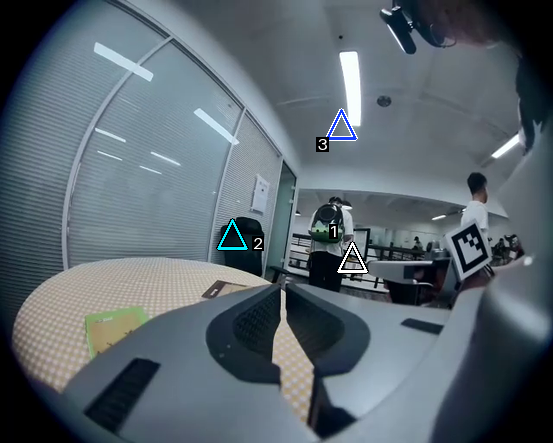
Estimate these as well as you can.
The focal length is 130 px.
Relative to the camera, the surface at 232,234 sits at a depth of 4.0ft.
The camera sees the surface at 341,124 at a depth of 6.9ft.
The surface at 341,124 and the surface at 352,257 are 8.3ft apart.
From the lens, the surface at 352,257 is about 6.4ft away.
